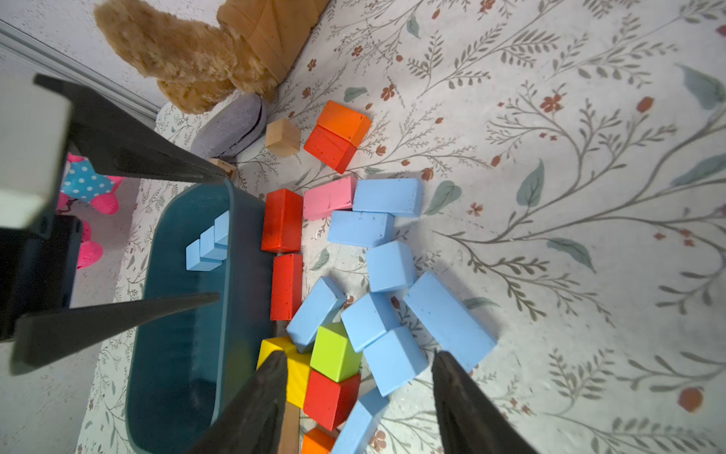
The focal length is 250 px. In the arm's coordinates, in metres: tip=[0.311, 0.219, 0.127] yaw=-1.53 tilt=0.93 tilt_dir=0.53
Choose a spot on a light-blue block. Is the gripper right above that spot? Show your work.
Light-blue block: at (455, 328)
Spot straight below the gripper: (438, 344)
Offset right in the image ≈ 0.011 m
Offset up in the image ≈ 0.010 m
Image right, in the arm's axes = (cos(yaw), sin(yaw)) = (cos(-1.53), sin(-1.53)) = (0.041, -0.999)
Image up, in the arm's axes = (-sin(yaw), cos(yaw)) = (0.999, 0.041)
Move = offset right × image right + offset up × image up = 0.011 × (0.041, -0.999) + 0.010 × (0.999, 0.041) = (0.010, -0.011) m
Goal = tip + move = (0.311, 0.219) + (0.010, -0.011) = (0.321, 0.208) m
Distance to move = √(0.010² + (-0.011)²) = 0.015 m
Lined up (within 0.02 m)? 0.015 < 0.02, so yes
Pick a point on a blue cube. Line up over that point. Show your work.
Blue cube: at (369, 317)
Spot straight below the gripper: (438, 344)
Offset right in the image ≈ -0.044 m
Offset up in the image ≈ 0.016 m
Image right, in the arm's axes = (cos(yaw), sin(yaw)) = (cos(-1.53), sin(-1.53)) = (0.041, -0.999)
Image up, in the arm's axes = (-sin(yaw), cos(yaw)) = (0.999, 0.041)
Move = offset right × image right + offset up × image up = -0.044 × (0.041, -0.999) + 0.016 × (0.999, 0.041) = (0.014, 0.045) m
Goal = tip + move = (0.311, 0.219) + (0.014, 0.045) = (0.325, 0.264) m
Distance to move = √(0.014² + 0.045²) = 0.047 m
Already lined up (within 0.02 m)? 0.047 ≥ 0.02, so no
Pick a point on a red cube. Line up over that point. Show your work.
Red cube: at (331, 398)
Spot straight below the gripper: (438, 344)
Offset right in the image ≈ -0.079 m
Offset up in the image ≈ -0.038 m
Image right, in the arm's axes = (cos(yaw), sin(yaw)) = (cos(-1.53), sin(-1.53)) = (0.041, -0.999)
Image up, in the arm's axes = (-sin(yaw), cos(yaw)) = (0.999, 0.041)
Move = offset right × image right + offset up × image up = -0.079 × (0.041, -0.999) + (-0.038) × (0.999, 0.041) = (-0.041, 0.077) m
Goal = tip + move = (0.311, 0.219) + (-0.041, 0.077) = (0.270, 0.296) m
Distance to move = √((-0.041)² + 0.077²) = 0.087 m
Already lined up (within 0.02 m)? 0.087 ≥ 0.02, so no
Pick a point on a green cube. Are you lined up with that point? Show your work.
Green cube: at (336, 360)
Spot straight below the gripper: (438, 344)
Offset right in the image ≈ -0.075 m
Offset up in the image ≈ -0.014 m
Image right, in the arm's axes = (cos(yaw), sin(yaw)) = (cos(-1.53), sin(-1.53)) = (0.041, -0.999)
Image up, in the arm's axes = (-sin(yaw), cos(yaw)) = (0.999, 0.041)
Move = offset right × image right + offset up × image up = -0.075 × (0.041, -0.999) + (-0.014) × (0.999, 0.041) = (-0.017, 0.074) m
Goal = tip + move = (0.311, 0.219) + (-0.017, 0.074) = (0.294, 0.293) m
Distance to move = √((-0.017)² + 0.074²) = 0.076 m
Lined up (within 0.02 m)? 0.076 ≥ 0.02, so no
